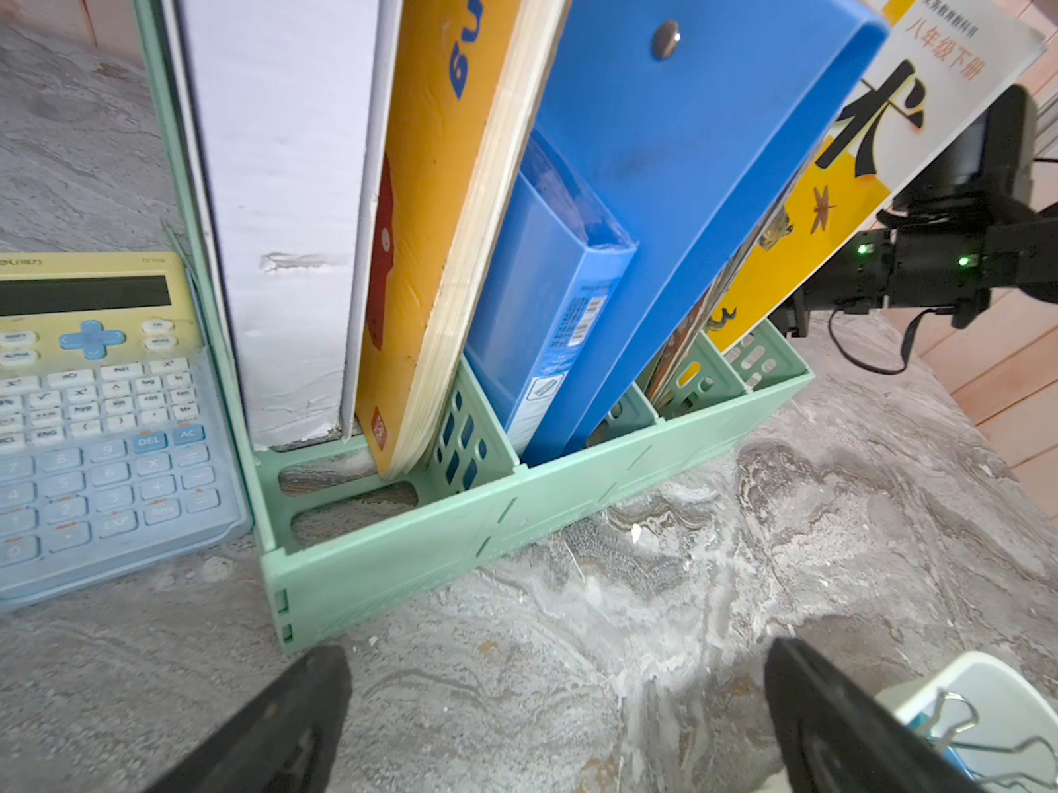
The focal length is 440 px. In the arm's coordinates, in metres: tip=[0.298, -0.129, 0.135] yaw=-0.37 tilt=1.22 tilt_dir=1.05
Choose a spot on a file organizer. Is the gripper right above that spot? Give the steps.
File organizer: pixel (490, 505)
Spot straight below the gripper: (441, 735)
Offset right in the image ≈ -0.007 m, ignoring height (the point only appears right of the landing spot because of the viewpoint)
Offset up in the image ≈ 0.057 m
Image right, in the arm's axes = (cos(yaw), sin(yaw)) = (cos(-0.37), sin(-0.37)) = (0.932, -0.362)
Image up, in the arm's axes = (-sin(yaw), cos(yaw)) = (0.362, 0.932)
Move = offset right × image right + offset up × image up = -0.007 × (0.932, -0.362) + 0.057 × (0.362, 0.932) = (0.014, 0.056) m
Goal = tip + move = (0.298, -0.129) + (0.014, 0.056) = (0.312, -0.073) m
Distance to move = √(0.014² + 0.056²) = 0.058 m
Lined up (within 0.02 m)? 0.058 ≥ 0.02, so no
